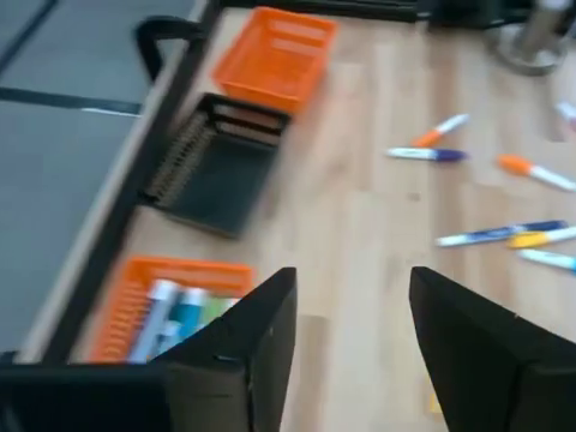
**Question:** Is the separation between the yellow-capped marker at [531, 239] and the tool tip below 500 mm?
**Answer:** yes

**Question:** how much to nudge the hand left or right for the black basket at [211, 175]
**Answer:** left 137 mm

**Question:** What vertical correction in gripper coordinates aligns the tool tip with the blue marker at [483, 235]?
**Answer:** down 99 mm

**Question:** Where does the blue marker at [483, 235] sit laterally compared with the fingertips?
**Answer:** right 157 mm

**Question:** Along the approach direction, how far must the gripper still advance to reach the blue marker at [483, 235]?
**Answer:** 280 mm

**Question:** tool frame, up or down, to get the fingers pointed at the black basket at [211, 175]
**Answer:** down

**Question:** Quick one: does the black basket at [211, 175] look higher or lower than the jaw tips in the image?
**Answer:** higher

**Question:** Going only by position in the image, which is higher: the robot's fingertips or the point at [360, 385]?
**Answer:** the robot's fingertips

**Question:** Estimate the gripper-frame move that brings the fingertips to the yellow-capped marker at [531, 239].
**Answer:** right 207 mm, down 101 mm, forward 275 mm

